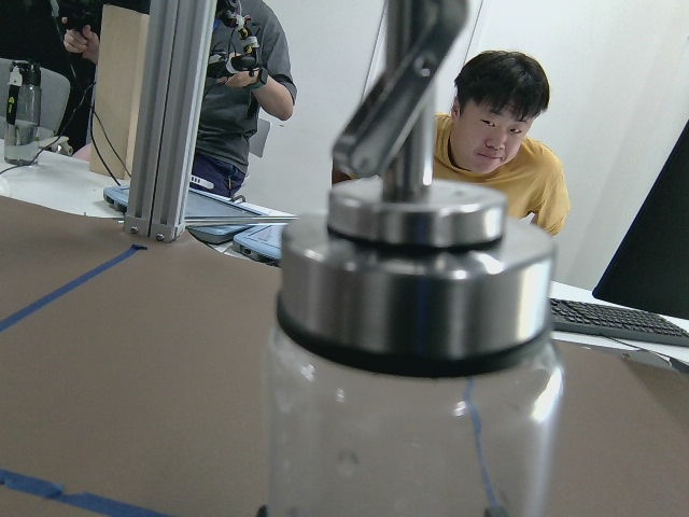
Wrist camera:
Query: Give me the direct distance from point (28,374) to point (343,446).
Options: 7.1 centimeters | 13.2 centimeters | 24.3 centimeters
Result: 24.3 centimeters
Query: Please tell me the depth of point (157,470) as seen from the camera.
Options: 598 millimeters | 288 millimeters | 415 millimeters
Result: 288 millimeters
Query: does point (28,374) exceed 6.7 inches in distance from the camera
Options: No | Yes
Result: Yes
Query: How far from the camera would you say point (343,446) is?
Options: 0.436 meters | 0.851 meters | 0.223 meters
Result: 0.223 meters
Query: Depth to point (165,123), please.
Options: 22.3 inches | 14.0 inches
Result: 22.3 inches
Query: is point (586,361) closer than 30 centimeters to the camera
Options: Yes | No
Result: No
